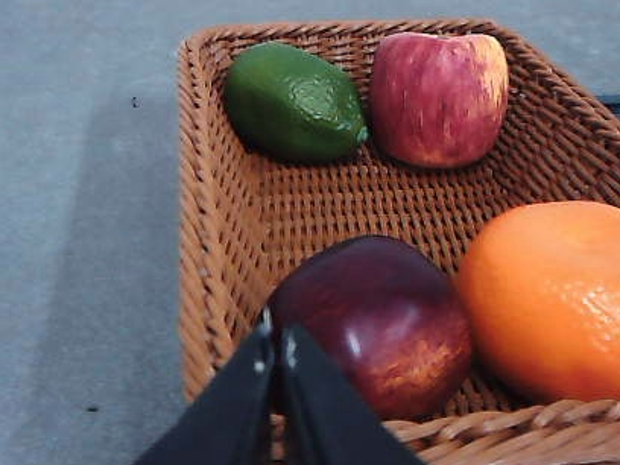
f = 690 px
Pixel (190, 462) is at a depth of 8.3 cm.
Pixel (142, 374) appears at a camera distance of 26.7 cm.
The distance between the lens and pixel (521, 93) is 37.0 cm.
